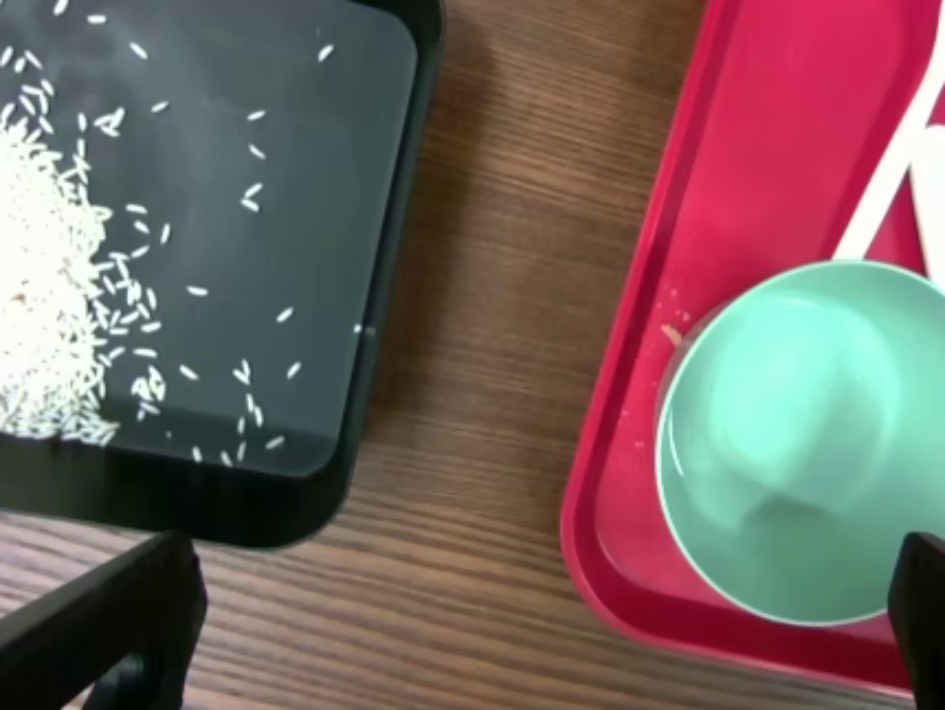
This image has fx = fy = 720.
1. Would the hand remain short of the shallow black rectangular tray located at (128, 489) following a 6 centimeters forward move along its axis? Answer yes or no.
Yes
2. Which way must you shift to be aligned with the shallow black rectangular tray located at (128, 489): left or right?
Left, no doubt.
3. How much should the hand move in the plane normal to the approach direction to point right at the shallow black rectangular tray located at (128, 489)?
Move 13.6 centimeters to the left and 7.8 centimeters down.
